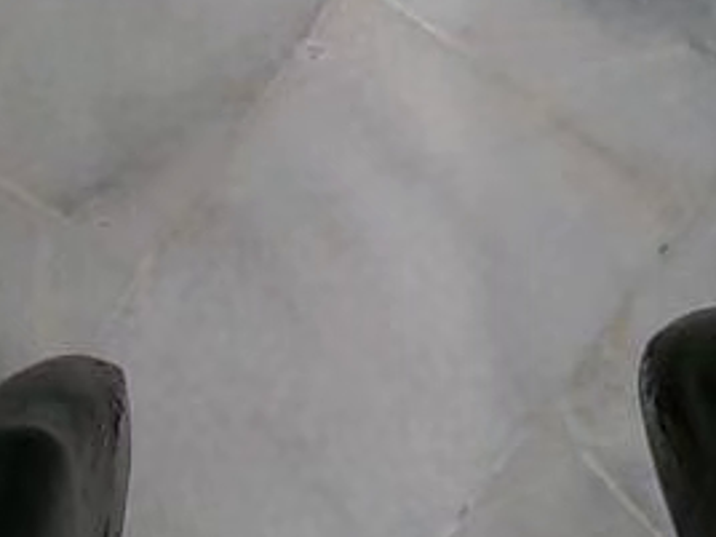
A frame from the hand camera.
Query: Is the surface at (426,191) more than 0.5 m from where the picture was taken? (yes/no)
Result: Yes.
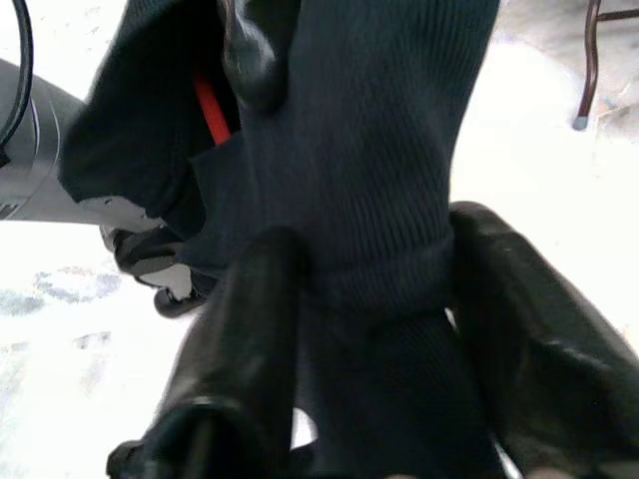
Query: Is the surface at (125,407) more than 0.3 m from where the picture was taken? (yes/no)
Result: Yes.
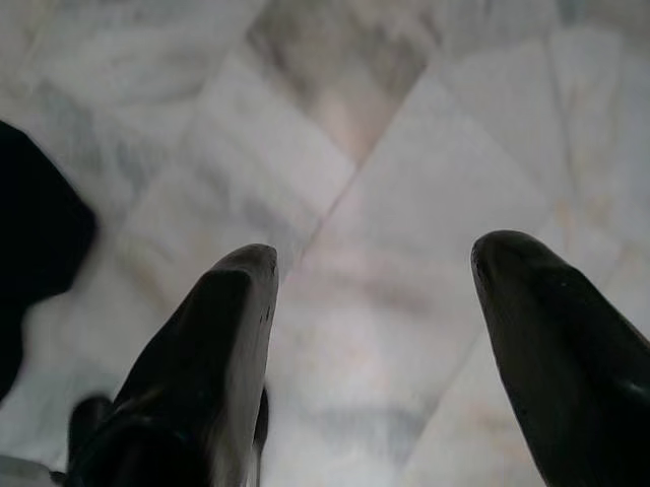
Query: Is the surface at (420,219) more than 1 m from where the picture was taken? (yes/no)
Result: No.
